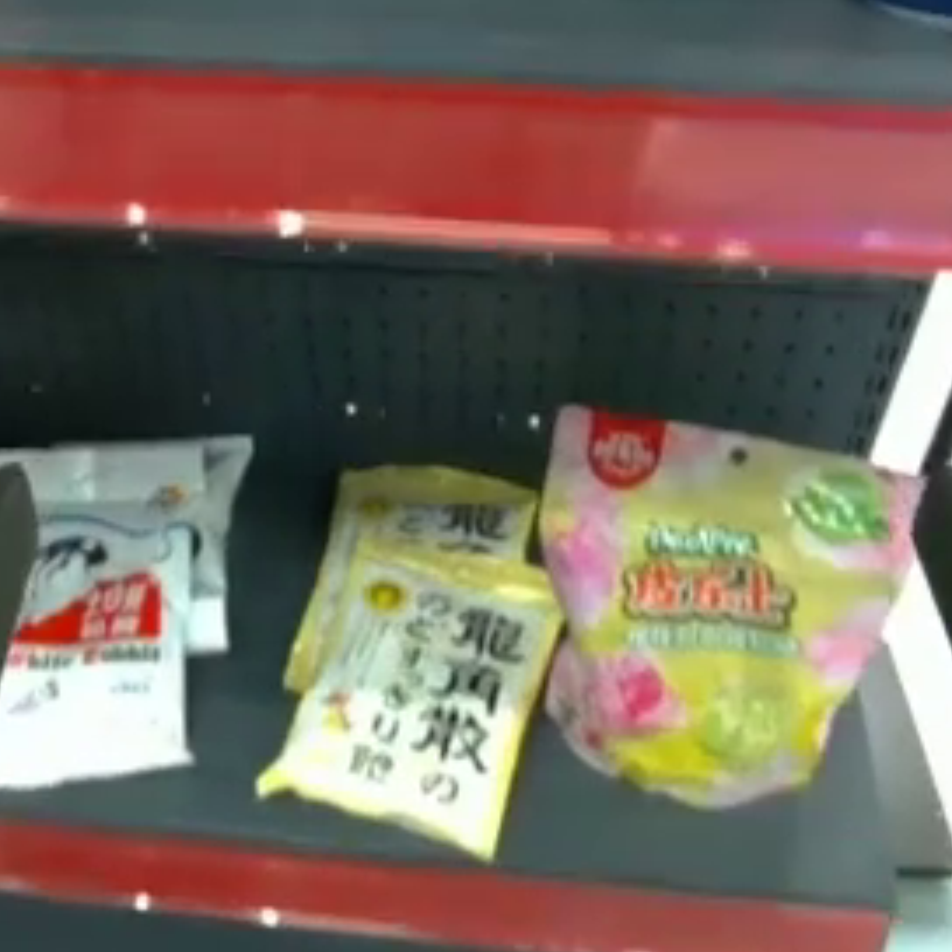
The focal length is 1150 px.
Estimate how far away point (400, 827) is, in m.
0.612
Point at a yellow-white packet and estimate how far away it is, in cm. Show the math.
Pixel: (404, 743)
Endpoints: (328, 660), (526, 718)
Size in the image = sqrt((526 - 328)^2 + (718 - 660)^2) = 206 px
Actual size ≈ 11.7 cm
Depth = focal length * actual size / size in the image = 1150 * 11.7 / 206 = 65.3 cm
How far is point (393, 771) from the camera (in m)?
0.617
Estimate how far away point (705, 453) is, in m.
0.538
